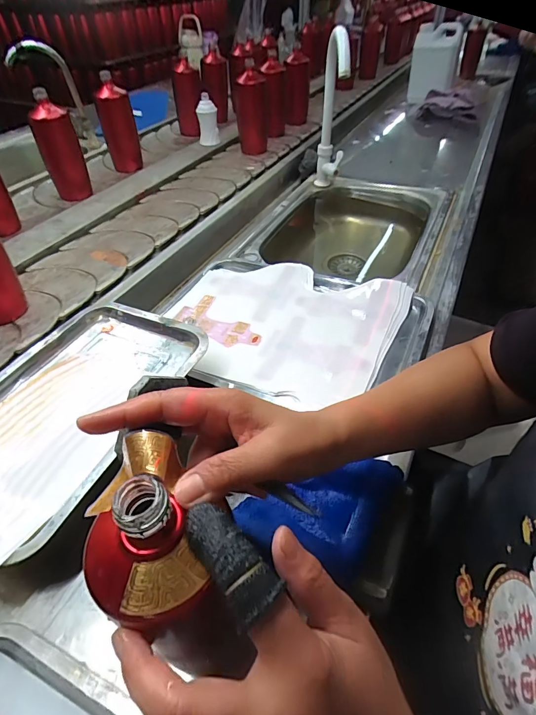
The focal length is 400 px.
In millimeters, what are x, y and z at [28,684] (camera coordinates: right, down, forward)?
(-181, 247, 299)

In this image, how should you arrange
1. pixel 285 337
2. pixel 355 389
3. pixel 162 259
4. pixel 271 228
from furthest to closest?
pixel 271 228
pixel 162 259
pixel 285 337
pixel 355 389

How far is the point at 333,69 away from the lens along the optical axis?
29.63 inches

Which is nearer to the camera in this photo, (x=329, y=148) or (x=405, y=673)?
(x=405, y=673)

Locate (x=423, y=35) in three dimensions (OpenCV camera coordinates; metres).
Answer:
(0.547, -1.134, 1.396)

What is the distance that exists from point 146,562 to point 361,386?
1.188ft

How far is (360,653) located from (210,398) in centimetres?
15.1

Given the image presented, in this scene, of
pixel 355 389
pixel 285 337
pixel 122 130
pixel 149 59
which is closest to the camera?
pixel 355 389

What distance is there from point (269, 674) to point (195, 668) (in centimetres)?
4.3

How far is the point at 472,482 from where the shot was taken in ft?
1.435

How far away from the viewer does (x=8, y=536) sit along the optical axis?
33.5 cm

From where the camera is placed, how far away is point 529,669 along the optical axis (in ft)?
0.728

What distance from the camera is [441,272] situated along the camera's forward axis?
2.178 feet

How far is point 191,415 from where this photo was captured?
0.770 feet

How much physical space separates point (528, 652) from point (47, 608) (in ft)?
1.193

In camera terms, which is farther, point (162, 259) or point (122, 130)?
point (122, 130)

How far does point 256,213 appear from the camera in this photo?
0.952 m

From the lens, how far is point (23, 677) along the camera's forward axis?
302 mm

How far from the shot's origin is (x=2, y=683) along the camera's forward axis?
0.982 feet

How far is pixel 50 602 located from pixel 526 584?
372mm

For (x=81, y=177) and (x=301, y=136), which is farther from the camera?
(x=301, y=136)

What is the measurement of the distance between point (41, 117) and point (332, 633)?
1076 mm

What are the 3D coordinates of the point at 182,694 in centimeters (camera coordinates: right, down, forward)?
(-3.5, 13.9, 16.4)
